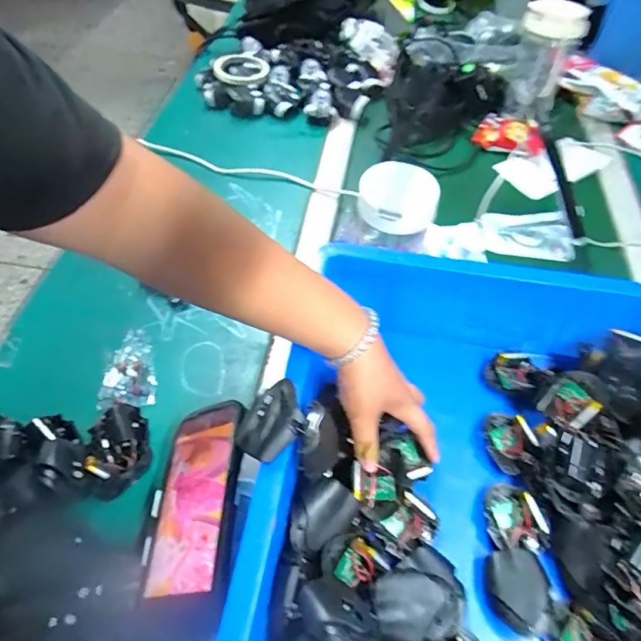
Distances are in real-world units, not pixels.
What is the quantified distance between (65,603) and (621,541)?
427 mm

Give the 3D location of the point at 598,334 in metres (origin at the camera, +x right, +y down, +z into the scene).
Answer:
(0.294, 0.015, 0.483)

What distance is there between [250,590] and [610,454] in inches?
12.97

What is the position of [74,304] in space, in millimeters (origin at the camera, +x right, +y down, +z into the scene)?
(-291, -20, 563)

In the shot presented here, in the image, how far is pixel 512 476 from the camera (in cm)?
44.0

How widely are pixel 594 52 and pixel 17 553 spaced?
1171mm

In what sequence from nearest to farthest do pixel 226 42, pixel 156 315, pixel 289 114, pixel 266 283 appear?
pixel 266 283, pixel 156 315, pixel 289 114, pixel 226 42

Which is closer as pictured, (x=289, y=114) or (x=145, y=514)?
(x=145, y=514)

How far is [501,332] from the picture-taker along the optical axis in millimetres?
516

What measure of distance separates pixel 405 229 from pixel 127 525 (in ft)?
1.219

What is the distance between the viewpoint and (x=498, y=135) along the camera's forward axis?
751 mm

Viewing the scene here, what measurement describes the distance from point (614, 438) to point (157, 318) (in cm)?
49.1

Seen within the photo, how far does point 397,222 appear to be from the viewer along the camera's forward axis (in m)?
0.467

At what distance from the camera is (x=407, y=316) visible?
1.735ft

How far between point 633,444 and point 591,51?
0.834m

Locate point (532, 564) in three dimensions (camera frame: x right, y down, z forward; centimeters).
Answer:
(17.7, 20.4, 39.0)

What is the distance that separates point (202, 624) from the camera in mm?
373

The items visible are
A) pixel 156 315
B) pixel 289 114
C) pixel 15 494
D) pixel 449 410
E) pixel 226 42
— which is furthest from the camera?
pixel 226 42

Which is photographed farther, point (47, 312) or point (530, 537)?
point (47, 312)

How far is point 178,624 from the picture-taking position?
14.53 inches

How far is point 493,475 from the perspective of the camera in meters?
0.444

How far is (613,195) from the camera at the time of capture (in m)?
0.715
